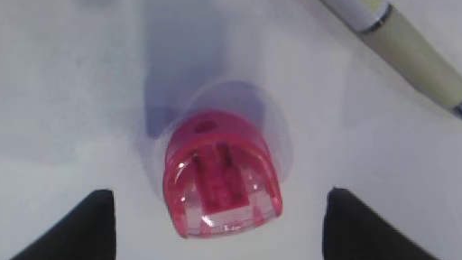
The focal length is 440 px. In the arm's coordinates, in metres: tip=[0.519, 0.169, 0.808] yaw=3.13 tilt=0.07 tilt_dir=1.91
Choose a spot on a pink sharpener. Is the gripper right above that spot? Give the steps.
Pink sharpener: at (222, 174)
Going straight down, the gripper lands at: (219, 180)
Gap right in the image ≈ 0.001 m
Gap up in the image ≈ 0.002 m
Image right, in the arm's axes = (cos(yaw), sin(yaw)) = (cos(3.13), sin(3.13)) = (-1.000, 0.012)
Image up, in the arm's axes = (-sin(yaw), cos(yaw)) = (-0.012, -1.000)
Move = gap right × image right + gap up × image up = 0.001 × (-1.000, 0.012) + 0.002 × (-0.012, -1.000) = (-0.001, -0.002) m
New position = tip + move = (0.519, 0.169) + (-0.001, -0.002) = (0.518, 0.167) m
Length of the move = √((-0.001)² + (-0.002)²) = 0.002 m
Lined up (within 0.02 m)? 0.002 < 0.02, so yes
